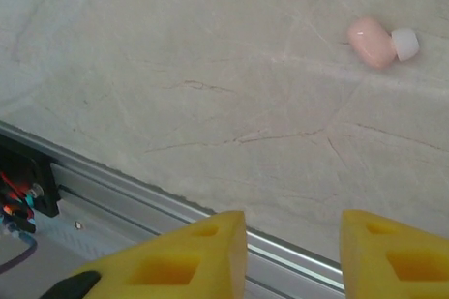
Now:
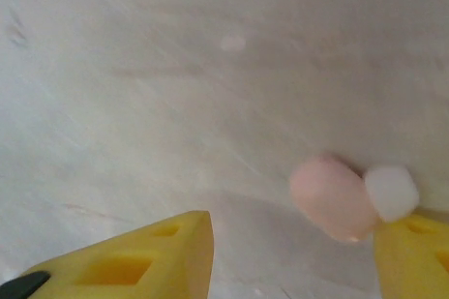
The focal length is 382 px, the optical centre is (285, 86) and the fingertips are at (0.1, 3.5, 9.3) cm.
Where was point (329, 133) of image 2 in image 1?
[370, 6]
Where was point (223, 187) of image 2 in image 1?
[300, 53]
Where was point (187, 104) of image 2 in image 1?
out of view
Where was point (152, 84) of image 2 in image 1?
out of view
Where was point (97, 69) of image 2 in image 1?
out of view
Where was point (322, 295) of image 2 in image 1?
[355, 141]
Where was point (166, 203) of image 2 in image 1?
[259, 70]
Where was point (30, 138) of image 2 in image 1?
[178, 28]
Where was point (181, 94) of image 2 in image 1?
out of view
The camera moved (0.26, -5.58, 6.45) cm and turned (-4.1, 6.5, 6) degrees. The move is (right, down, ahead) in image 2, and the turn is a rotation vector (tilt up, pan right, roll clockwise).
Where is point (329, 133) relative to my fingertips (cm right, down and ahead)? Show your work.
Same point in image 1: (370, 6)
Lens distortion: small
Corrected for the turn = (370, 6) rotated by (4.1, -6.5, -6) degrees = (316, -28)
Parallax in y = -28 - 133 = -161 px
Pixels from centre = -28 - 86 = -114 px
Depth = (focal length · move down - pixels from centre · move ahead) / parallax = (382 · (-5.58) - (-114) · 6.45) / (-161) = (-2131.56 - (-735.3)) / (-161) = -1396.26 / (-161) = 8.7 cm
Right of the camera = (x - centre x) · depth / focal length = (329 - 285) · 8.7 / 382 = 1.0 cm
Down from the camera = (y - centre y) · depth / focal length = (133 - 86) · 8.7 / 382 = 1.1 cm
Offset = (right, down, depth) - fingertips = (1.0, 1.1, 8.7) - (0.1, 3.5, 9.3) = (0.9, -2.4, -0.6) cm
Between the fingers? no
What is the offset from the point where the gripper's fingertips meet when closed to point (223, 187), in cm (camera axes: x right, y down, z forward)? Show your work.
Same point in image 1: (300, 53)
Lens distortion: small
Corrected for the turn = (300, 53) rotated by (4.1, -6.5, -6) degrees = (252, 26)
Parallax in y = 26 - 187 = -161 px
Pixels from centre = 26 - 86 = -60 px
Depth = (focal length · move down - pixels from centre · move ahead) / parallax = (382 · (-5.58) - (-60) · 6.45) / (-161) = (-2131.56 - (-387)) / (-161) = -1744.56 / (-161) = 10.8 cm
Right of the camera = (x - centre x) · depth / focal length = (223 - 285) · 10.8 / 382 = -1.8 cm
Down from the camera = (y - centre y) · depth / focal length = (187 - 86) · 10.8 / 382 = 2.9 cm
Offset = (right, down, depth) - fingertips = (-1.8, 2.9, 10.8) - (0.1, 3.5, 9.3) = (-1.9, -0.6, 1.5) cm
Between the fingers? no
